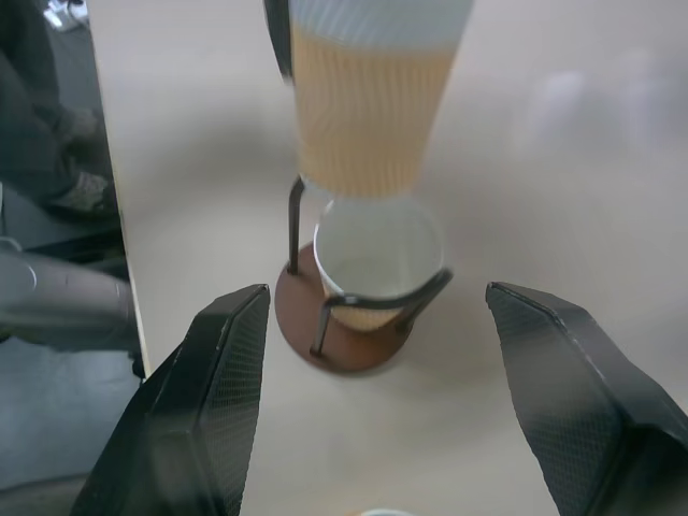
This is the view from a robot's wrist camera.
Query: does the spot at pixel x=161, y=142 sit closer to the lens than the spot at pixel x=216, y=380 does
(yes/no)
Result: no
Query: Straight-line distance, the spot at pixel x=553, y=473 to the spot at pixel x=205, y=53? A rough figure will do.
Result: around 44 cm
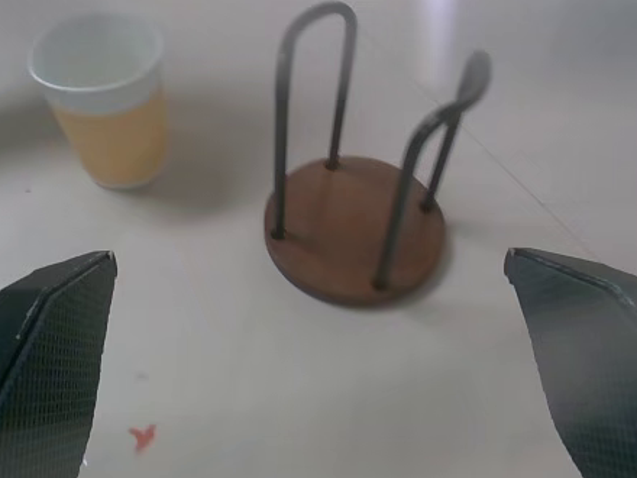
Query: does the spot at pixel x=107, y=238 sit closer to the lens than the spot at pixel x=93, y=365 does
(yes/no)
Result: no
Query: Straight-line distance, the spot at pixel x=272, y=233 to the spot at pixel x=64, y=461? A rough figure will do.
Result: around 25 cm
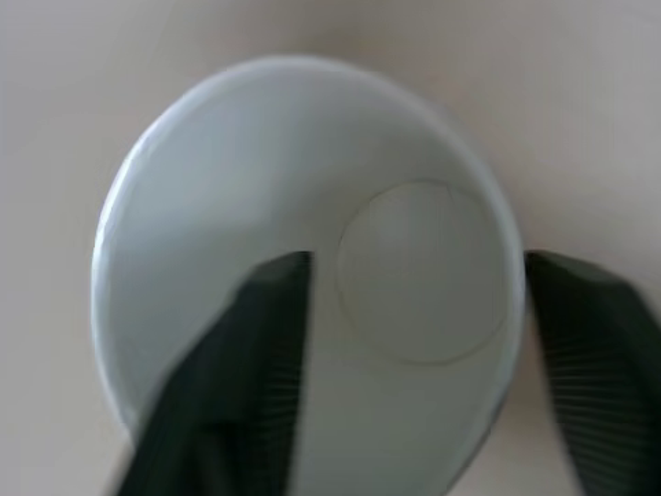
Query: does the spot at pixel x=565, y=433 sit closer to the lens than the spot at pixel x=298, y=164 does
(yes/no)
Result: yes
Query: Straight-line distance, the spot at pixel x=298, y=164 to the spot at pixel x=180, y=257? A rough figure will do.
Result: around 3 cm
